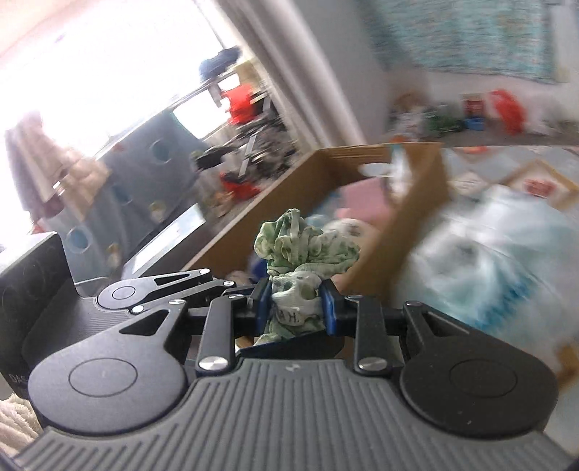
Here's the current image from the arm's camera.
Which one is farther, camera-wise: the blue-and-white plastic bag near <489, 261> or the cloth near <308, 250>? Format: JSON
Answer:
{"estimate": "blue-and-white plastic bag"}
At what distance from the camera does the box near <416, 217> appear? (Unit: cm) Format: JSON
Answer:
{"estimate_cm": 31.1}
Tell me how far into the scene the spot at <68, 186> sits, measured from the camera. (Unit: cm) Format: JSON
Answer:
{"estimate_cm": 137.1}
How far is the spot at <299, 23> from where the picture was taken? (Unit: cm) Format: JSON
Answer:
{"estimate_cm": 121.7}
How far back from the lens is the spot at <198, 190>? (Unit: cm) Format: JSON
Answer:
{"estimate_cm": 249.9}
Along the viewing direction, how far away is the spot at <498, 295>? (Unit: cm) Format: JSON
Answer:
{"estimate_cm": 17.9}
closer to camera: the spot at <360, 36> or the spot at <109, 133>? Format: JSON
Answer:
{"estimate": "spot at <360, 36>"}
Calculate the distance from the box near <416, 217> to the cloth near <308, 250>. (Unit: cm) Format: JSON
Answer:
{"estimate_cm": 22.2}
